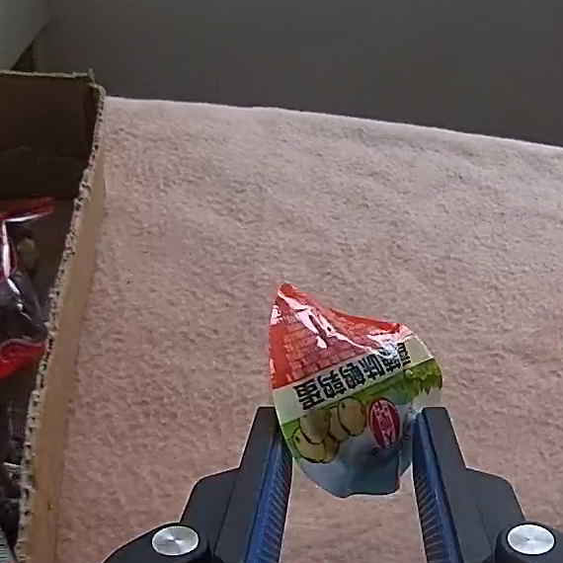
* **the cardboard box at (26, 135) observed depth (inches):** 9.5
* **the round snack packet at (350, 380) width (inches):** 1.1
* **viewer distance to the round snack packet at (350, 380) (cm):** 11.4
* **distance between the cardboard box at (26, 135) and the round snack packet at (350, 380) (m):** 0.210
